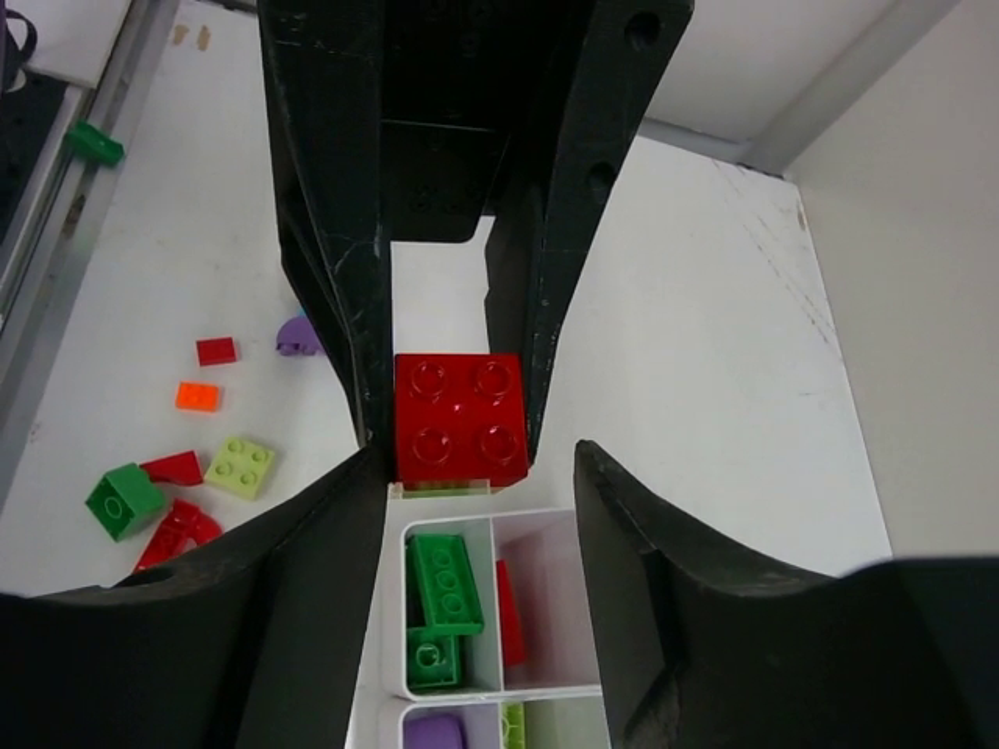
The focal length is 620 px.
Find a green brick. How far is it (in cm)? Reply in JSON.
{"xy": [127, 500], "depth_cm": 34.6}
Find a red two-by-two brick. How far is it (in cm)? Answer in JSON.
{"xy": [459, 401], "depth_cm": 15.2}
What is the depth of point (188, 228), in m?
0.460
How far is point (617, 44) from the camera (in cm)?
12.6
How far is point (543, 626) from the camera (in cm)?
39.1
